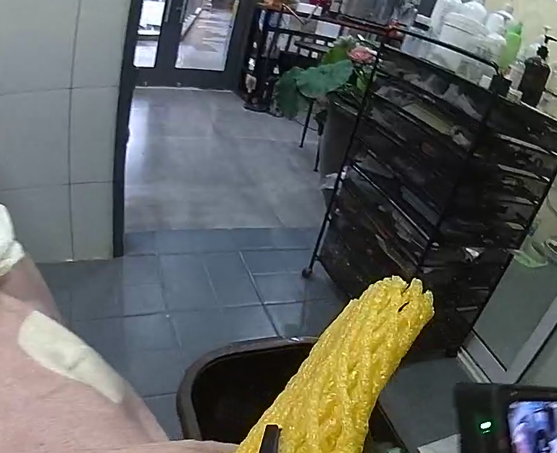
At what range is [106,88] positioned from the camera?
117.4cm

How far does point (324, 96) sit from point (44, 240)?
136.0 cm

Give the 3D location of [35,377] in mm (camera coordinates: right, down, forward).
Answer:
(-118, 65, 182)

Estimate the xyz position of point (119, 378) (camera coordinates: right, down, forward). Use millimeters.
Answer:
(-99, 88, 247)

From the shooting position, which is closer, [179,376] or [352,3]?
[179,376]

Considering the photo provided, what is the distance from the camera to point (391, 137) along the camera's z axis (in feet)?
3.944

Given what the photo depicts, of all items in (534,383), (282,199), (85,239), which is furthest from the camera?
(282,199)

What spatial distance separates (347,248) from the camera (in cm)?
138.9

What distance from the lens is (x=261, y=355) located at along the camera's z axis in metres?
0.483

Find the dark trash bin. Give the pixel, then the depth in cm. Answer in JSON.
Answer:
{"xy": [231, 379], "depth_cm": 47.8}

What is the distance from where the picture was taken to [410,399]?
45.10 inches

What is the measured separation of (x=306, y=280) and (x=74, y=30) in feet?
3.668

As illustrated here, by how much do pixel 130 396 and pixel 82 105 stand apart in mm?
1142

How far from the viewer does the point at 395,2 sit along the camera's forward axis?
4.228m

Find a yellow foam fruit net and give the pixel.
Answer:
(342, 412)

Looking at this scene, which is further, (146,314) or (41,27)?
(146,314)

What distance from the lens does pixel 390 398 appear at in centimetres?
113.3

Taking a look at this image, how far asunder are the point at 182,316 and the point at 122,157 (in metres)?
0.521

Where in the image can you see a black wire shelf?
(434,201)

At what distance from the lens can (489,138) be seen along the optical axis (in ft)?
2.950
